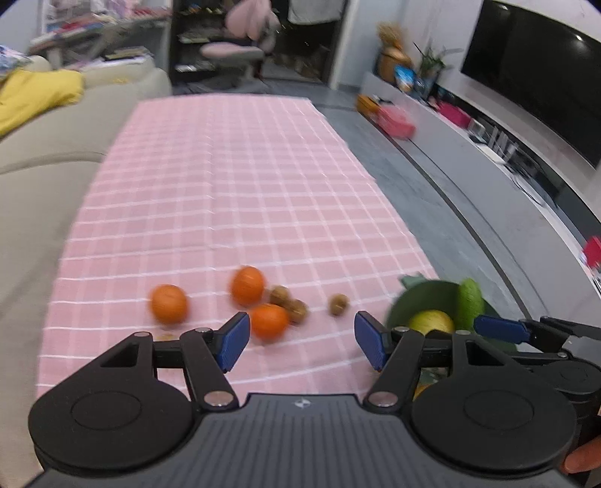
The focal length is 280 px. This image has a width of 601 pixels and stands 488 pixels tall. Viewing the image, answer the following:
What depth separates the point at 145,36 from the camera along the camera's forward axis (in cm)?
164.3

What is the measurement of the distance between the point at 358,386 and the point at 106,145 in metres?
0.76

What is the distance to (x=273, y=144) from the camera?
0.62m

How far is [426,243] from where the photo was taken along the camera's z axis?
1137 millimetres

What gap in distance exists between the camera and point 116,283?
308mm

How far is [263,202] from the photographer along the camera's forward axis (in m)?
0.47

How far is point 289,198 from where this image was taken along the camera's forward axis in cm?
48.8

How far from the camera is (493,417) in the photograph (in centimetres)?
4.4

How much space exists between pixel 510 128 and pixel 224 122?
172.7 centimetres

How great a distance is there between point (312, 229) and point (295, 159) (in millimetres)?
218

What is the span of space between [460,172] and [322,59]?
7.971ft

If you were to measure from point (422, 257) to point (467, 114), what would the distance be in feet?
6.19

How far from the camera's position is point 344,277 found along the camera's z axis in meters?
0.39

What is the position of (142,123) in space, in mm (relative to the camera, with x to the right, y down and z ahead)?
(-445, -351, 626)

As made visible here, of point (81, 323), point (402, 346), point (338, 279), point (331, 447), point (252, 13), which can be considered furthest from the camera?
point (252, 13)

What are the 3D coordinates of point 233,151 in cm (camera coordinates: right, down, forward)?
(-15.3, -21.4, 57.1)

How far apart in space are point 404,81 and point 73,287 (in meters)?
2.51

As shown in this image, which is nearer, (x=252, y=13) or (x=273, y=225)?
(x=273, y=225)

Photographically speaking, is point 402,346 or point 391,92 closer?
point 402,346

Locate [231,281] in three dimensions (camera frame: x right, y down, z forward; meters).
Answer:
(-0.085, 0.038, 0.320)

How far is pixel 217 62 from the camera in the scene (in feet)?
5.57

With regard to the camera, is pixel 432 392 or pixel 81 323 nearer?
pixel 432 392

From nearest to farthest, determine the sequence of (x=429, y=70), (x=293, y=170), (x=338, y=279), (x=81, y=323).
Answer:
(x=81, y=323)
(x=338, y=279)
(x=293, y=170)
(x=429, y=70)
